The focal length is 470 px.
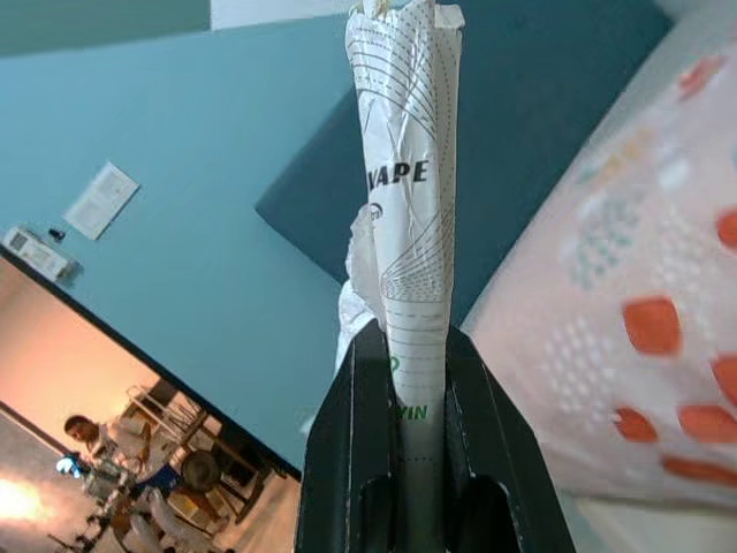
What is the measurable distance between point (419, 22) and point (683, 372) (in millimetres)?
189

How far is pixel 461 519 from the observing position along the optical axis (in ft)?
0.221

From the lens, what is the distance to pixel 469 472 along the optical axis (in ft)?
0.212

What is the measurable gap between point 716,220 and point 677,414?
0.085 metres

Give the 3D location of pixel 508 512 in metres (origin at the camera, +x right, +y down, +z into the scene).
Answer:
(0.019, 0.032, 0.062)

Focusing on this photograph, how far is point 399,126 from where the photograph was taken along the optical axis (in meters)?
0.076

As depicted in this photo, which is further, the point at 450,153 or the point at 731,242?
the point at 731,242

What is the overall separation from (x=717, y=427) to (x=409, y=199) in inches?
7.63

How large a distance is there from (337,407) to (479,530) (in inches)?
1.07

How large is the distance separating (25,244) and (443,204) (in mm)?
1298

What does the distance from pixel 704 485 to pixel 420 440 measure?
0.225m

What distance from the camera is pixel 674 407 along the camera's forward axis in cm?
20.2

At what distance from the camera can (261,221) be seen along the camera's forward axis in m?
1.098

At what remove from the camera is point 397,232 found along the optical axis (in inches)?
2.94

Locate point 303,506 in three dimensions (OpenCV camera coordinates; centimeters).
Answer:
(-0.9, 3.2, 6.3)

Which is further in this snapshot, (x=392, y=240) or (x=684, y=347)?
(x=684, y=347)

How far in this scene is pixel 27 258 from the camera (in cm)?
109.1

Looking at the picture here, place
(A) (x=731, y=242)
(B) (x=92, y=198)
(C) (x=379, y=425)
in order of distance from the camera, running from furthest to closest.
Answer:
(B) (x=92, y=198)
(A) (x=731, y=242)
(C) (x=379, y=425)

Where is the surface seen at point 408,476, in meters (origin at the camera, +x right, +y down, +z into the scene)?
(0.007, 0.033, 0.075)

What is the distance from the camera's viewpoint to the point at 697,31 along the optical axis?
0.828m

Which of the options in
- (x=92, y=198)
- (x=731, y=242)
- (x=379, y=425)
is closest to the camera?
(x=379, y=425)

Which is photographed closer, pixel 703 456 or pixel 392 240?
pixel 392 240

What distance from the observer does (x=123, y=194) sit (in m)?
1.097
